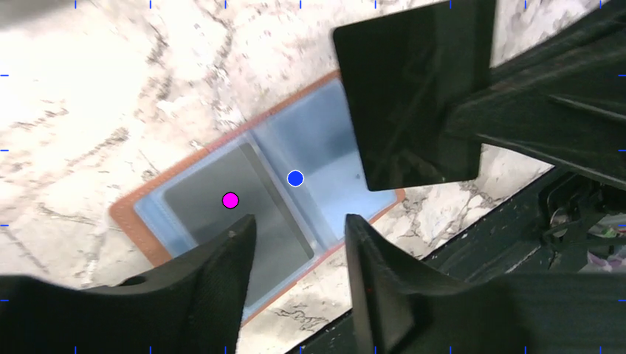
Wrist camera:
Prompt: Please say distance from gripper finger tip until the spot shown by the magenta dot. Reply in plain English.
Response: About 0.056 metres straight-line.

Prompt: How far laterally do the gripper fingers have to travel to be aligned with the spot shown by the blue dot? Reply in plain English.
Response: Should be 0.005 metres to the left.

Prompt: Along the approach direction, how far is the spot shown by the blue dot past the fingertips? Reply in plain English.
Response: 0.048 metres along the approach axis.

